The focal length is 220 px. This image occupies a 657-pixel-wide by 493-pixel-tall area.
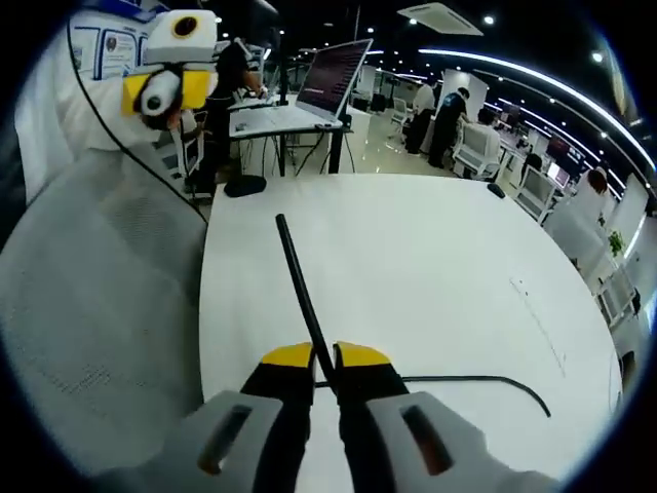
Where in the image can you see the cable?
(304, 298)

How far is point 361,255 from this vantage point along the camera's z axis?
0.357m

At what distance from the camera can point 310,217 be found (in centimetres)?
42.0

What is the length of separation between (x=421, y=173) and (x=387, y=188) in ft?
8.894

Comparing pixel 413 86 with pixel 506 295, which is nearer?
pixel 506 295

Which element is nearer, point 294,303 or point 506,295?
point 294,303

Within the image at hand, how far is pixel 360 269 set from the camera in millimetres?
334

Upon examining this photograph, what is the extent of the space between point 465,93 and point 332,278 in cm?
388.0

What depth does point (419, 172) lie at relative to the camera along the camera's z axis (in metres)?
2.841

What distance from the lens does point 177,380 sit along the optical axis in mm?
168

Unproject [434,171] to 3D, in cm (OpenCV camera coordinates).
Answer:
(172.5, -123.5, 302.1)

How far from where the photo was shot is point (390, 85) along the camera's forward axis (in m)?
4.305

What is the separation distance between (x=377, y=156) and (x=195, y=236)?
320.7 centimetres

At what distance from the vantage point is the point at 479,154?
1890 millimetres

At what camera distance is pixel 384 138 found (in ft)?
13.261

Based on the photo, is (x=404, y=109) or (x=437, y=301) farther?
(x=404, y=109)

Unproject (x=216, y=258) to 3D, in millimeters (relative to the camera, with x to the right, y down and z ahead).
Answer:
(-179, 17, 316)

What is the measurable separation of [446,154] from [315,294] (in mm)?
3917
